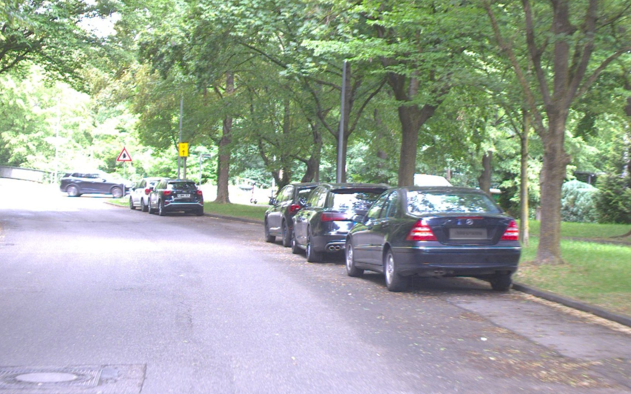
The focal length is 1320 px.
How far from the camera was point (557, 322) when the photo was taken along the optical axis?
562 inches

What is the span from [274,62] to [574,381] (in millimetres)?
38248

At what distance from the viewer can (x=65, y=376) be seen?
10108 millimetres

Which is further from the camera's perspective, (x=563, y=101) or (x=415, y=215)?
(x=563, y=101)

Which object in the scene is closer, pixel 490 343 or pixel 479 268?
pixel 490 343

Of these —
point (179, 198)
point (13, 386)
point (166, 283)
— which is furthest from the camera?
point (179, 198)

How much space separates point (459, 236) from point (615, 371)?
19.7 feet

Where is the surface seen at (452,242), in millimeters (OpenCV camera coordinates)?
(1742, 569, 16895)

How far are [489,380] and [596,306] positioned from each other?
551 cm

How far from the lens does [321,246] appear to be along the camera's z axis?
77.1 ft

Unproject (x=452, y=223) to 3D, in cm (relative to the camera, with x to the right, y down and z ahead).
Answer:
(175, 33, 1695)

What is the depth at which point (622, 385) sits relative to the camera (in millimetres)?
9987

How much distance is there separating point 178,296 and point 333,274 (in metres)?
4.56

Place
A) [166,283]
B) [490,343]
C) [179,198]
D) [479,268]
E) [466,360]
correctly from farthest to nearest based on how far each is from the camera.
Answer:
[179,198] → [166,283] → [479,268] → [490,343] → [466,360]

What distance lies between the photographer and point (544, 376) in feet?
34.1

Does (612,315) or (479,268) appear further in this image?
(479,268)

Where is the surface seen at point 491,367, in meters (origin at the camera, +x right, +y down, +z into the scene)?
(1.45, 1.39, 10.91)

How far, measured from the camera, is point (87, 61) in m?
54.0

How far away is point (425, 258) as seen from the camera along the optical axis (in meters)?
17.0

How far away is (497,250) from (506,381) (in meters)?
6.96

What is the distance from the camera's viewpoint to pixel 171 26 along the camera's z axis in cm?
5324

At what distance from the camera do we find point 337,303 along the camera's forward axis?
1633 cm

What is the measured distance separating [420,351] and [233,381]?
240 centimetres
